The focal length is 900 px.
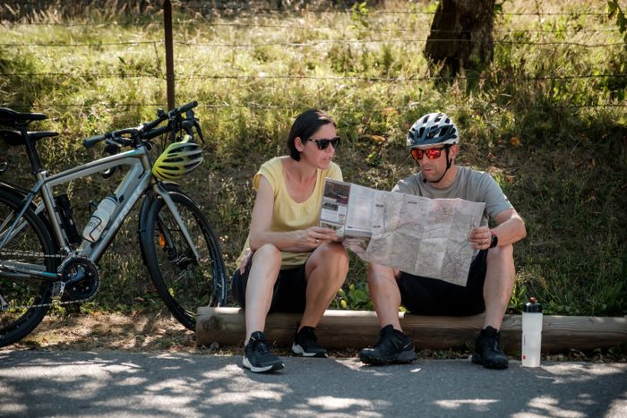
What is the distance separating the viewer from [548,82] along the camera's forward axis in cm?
922

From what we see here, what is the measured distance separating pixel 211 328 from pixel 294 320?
53 cm

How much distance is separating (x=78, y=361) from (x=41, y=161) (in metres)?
3.34

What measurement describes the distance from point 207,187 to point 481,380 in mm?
3749

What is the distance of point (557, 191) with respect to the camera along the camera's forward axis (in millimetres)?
7941

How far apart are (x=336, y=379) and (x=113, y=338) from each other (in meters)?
1.88

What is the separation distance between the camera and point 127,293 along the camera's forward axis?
6895 millimetres

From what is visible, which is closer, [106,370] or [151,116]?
[106,370]

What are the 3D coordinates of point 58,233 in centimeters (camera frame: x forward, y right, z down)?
(586, -166, 16)

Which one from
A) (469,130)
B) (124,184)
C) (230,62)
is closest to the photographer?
(124,184)

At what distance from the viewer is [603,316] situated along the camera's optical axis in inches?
252

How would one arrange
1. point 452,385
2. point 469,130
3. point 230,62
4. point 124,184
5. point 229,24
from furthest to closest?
point 229,24, point 230,62, point 469,130, point 124,184, point 452,385

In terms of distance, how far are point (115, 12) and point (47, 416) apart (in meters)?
10.2

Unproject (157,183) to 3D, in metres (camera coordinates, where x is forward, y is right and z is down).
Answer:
(6.21, -1.08, -0.18)

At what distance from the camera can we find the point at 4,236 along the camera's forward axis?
5656 millimetres

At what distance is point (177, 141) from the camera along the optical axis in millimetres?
6422

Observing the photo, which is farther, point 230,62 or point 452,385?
point 230,62

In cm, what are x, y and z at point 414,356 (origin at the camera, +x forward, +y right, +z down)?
(536, 60, 88)

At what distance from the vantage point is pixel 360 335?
5.71 meters

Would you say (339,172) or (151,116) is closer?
(339,172)

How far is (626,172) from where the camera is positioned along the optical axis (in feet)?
26.8

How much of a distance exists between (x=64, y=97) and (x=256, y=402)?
221 inches

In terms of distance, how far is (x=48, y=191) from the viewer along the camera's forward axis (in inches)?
231
